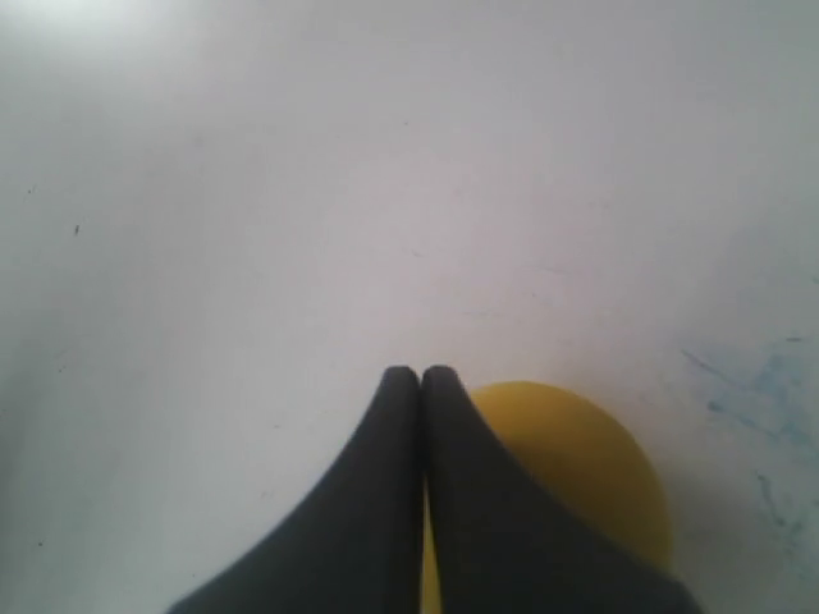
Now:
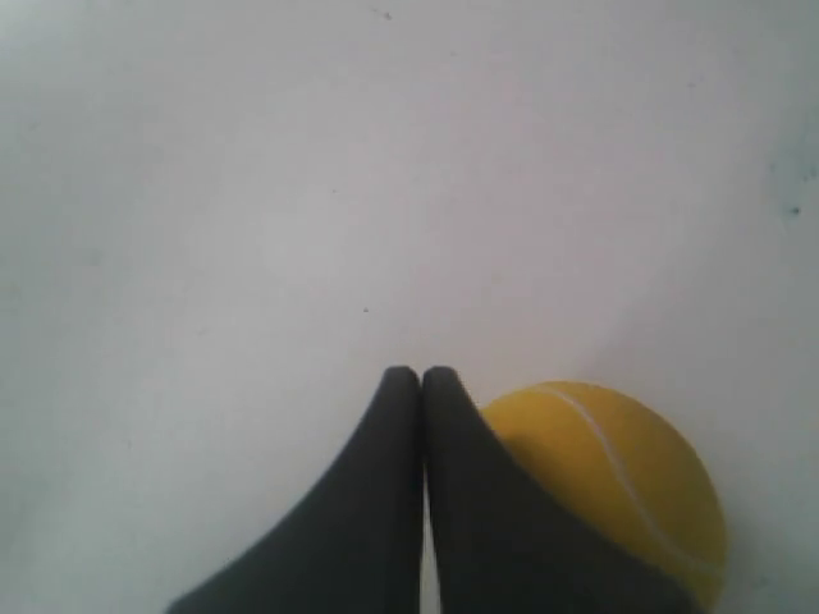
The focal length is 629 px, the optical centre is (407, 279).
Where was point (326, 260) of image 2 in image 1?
[363, 55]
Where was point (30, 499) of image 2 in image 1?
[171, 309]
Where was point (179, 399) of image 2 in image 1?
[264, 207]
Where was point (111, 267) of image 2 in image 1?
[198, 115]
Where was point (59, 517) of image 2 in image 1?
[193, 317]
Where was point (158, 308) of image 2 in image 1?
[236, 138]
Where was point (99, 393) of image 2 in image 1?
[205, 217]
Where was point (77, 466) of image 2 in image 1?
[199, 276]
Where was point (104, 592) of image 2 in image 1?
[233, 367]
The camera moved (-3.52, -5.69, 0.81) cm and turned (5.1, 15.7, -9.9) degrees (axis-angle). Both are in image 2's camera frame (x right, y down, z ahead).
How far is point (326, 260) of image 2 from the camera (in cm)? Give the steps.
Same point in image 1: (363, 55)
Lens distortion: small
Corrected for the turn = (363, 55) rotated by (-5.1, -15.7, 9.9) degrees = (223, 88)
Disparity in y = 88 - 260 = -172 px
Pixels from centre = 88 - 279 = -191 px
Depth = (focal length * move down - pixels from centre * move ahead) / disparity = (629 * (-5.69) - (-191) * 0.81) / (-172) = (-3579.01 - (-154.71)) / (-172) = -3424.3 / (-172) = 19.9 cm
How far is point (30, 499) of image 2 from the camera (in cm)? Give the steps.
Same point in image 1: (171, 309)
Lens distortion: small
Corrected for the turn = (171, 309) rotated by (-5.1, -15.7, 9.9) degrees = (-63, 310)
Disparity in y = 310 - 499 = -189 px
Pixels from centre = 310 - 279 = 31 px
Depth = (focal length * move down - pixels from centre * move ahead) / disparity = (629 * (-5.69) - 31 * 0.81) / (-189) = (-3579.01 - 25.11) / (-189) = -3604.12 / (-189) = 19.1 cm
